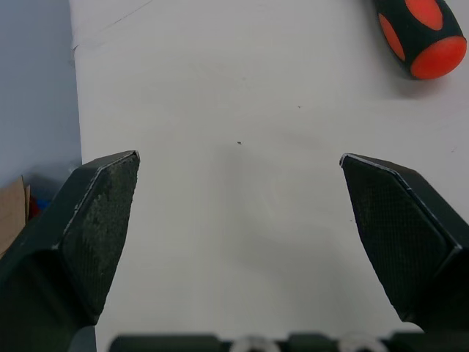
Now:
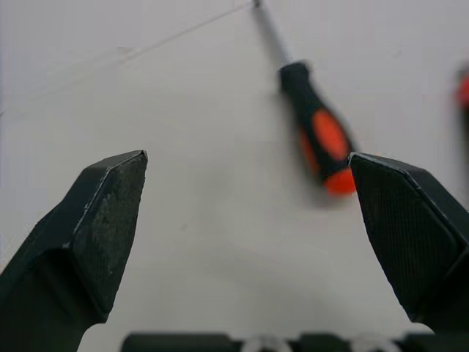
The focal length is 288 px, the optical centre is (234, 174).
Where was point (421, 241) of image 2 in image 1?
on the gripper
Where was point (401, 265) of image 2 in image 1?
on the gripper
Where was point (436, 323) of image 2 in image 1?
on the gripper
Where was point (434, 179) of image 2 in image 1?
on the gripper
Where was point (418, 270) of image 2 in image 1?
on the gripper
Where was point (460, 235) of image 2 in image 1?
on the gripper
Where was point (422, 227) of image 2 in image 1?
on the gripper
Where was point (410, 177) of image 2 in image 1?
on the gripper
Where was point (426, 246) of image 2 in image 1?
on the gripper
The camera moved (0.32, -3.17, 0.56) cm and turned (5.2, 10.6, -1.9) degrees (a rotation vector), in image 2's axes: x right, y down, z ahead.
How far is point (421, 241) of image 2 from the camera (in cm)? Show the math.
In image 1: it moves with the camera, so can't triangulate
Estimated depth ≈ 6.4 cm
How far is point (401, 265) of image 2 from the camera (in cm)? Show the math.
In image 1: it moves with the camera, so can't triangulate
Estimated depth ≈ 7.0 cm
